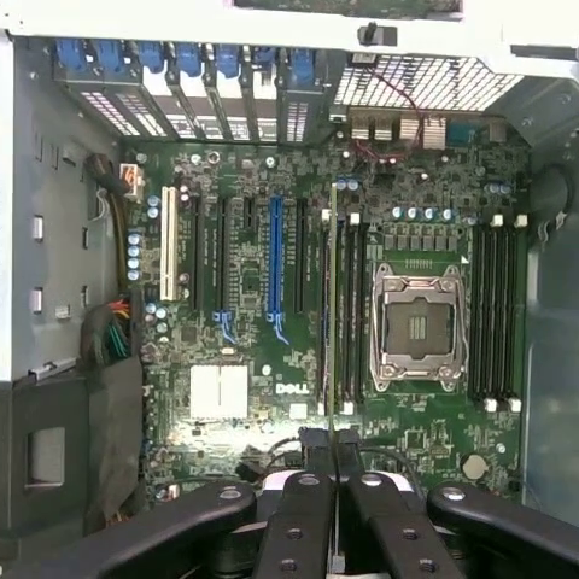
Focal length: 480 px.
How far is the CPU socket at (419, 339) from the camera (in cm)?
38.2
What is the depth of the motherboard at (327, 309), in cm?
38.5
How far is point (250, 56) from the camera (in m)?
0.260
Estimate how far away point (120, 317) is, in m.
0.341
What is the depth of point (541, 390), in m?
0.369
